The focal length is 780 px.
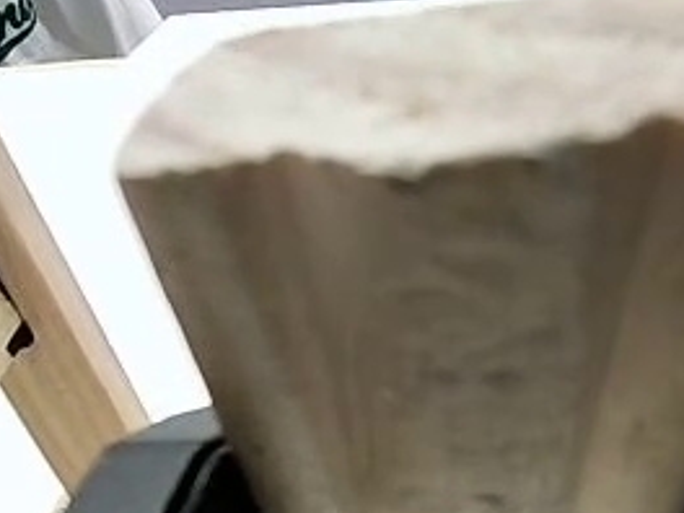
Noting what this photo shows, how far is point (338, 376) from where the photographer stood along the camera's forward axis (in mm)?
62

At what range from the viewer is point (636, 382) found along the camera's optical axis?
0.058 meters

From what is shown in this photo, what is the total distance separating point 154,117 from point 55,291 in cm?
17.0

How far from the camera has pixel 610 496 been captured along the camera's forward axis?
0.216 feet

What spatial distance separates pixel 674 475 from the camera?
6.4 cm

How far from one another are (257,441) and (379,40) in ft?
0.114

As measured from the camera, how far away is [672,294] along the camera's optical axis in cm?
5.4

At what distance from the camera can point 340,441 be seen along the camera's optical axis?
0.216 feet

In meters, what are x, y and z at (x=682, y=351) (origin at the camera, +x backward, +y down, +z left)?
(-0.056, 0.007, -0.026)

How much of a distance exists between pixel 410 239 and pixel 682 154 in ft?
0.061

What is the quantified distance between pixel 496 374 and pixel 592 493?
0.017 m

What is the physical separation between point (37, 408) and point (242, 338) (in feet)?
0.620

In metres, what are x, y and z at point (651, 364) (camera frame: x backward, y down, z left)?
(-0.057, 0.008, -0.024)

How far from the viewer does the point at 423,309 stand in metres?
0.057

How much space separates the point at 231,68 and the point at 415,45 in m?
0.013

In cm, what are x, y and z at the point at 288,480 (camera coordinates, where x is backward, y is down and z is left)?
(-7.1, 2.1, 0.5)

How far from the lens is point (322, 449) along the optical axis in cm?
6.7

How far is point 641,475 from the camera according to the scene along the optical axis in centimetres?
6.4
